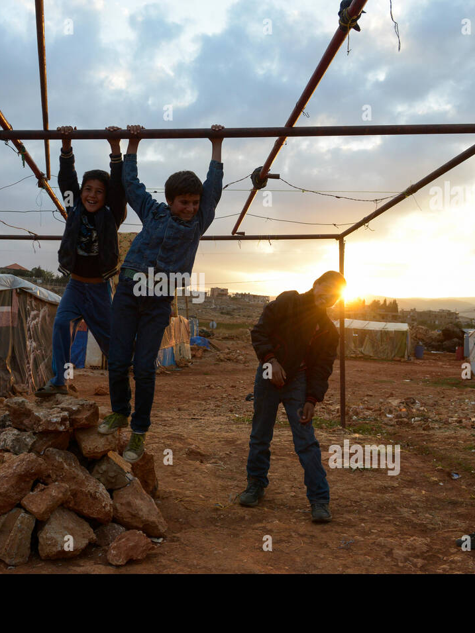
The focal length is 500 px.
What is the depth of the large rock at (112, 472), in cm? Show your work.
Edges: (99, 459), (126, 486)
Actual size: about 29.8 cm
Size in pixels = sqrt((126 - 99)^2 + (486 - 459)^2) = 38 px
Distance from the camera = focal length * actual size / size in pixels = 500 * 29.8 / 38 = 392.1 cm
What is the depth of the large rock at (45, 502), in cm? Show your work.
Edges: (31, 514), (63, 483)
Actual size: about 30.7 cm
Size in pixels = sqrt((63 - 31)^2 + (514 - 483)^2) = 45 px
Distance from the camera = focal length * actual size / size in pixels = 500 * 30.7 / 45 = 341.1 cm
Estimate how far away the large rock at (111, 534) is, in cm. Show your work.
Edges: (98, 545), (120, 525)
Actual size: about 21.5 cm
Size in pixels = sqrt((120 - 98)^2 + (545 - 525)^2) = 30 px
Distance from the camera = focal length * actual size / size in pixels = 500 * 21.5 / 30 = 358.3 cm
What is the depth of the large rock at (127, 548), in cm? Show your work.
Edges: (106, 557), (152, 542)
Actual size: about 31.4 cm
Size in pixels = sqrt((152 - 106)^2 + (557 - 542)^2) = 48 px
Distance from the camera = focal length * actual size / size in pixels = 500 * 31.4 / 48 = 327.1 cm
